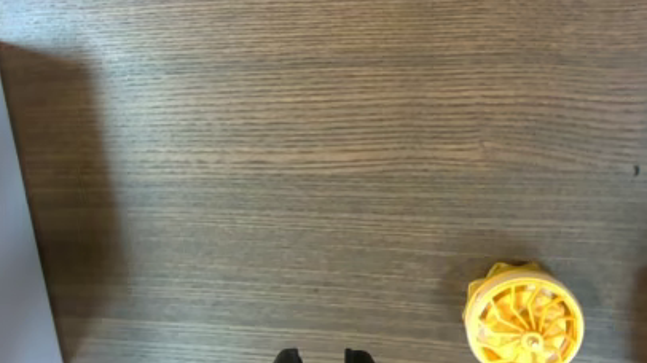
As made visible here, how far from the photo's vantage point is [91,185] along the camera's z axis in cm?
27.7

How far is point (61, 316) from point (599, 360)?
289 millimetres

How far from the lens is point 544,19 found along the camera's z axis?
0.764ft

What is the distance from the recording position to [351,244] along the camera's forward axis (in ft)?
0.859

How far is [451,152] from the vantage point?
248 millimetres

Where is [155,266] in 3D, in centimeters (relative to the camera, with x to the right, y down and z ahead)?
(-9.0, 4.6, 27.9)

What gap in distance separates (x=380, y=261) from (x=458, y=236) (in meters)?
0.041

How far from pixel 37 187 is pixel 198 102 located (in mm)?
104

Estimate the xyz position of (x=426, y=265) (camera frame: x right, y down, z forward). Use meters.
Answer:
(0.051, 0.042, 0.258)

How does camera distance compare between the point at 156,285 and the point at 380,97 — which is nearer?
the point at 380,97

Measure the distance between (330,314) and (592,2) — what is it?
0.194 meters

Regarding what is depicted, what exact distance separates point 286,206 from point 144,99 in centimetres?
9.1

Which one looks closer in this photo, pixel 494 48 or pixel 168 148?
pixel 494 48

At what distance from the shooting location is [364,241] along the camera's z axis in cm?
26.0

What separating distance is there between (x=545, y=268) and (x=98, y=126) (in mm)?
238

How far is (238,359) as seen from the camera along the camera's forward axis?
11.05 inches

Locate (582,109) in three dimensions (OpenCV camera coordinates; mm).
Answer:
(119, -33, 236)

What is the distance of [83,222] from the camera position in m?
0.281

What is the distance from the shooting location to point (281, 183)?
262 millimetres

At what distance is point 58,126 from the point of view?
0.274 meters

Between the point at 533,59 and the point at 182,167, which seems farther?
the point at 182,167

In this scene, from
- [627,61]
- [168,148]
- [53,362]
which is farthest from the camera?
[53,362]

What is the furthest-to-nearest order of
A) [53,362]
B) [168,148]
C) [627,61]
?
[53,362], [168,148], [627,61]
